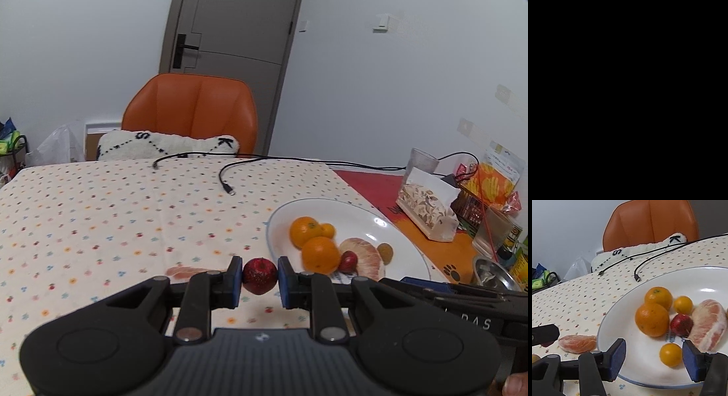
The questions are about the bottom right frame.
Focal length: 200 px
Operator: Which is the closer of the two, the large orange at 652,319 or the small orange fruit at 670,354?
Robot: the small orange fruit
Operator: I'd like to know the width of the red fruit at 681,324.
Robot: 26 millimetres
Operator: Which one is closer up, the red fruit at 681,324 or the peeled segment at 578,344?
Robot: the red fruit
